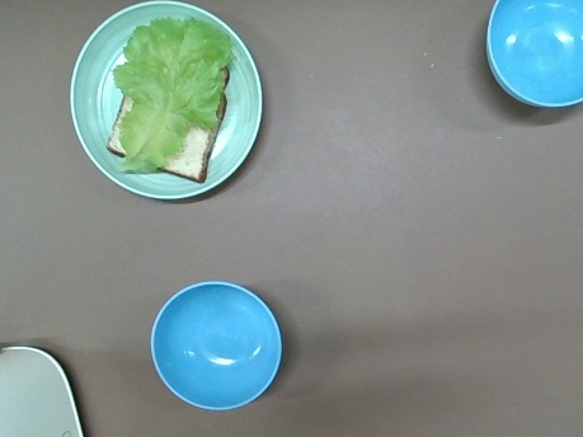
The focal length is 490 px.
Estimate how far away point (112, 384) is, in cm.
56.7
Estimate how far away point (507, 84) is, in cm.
48.0
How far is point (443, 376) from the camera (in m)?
0.557
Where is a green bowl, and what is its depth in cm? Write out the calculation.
Position in the image: (97, 95)
Edge pixels: (166, 1), (166, 198)
Size in the image = 198 - 1 = 197 px
Actual size ≈ 20.3 cm
Distance = focal length · actual size / size in the image = 490 · 20.3 / 197 = 50.5 cm
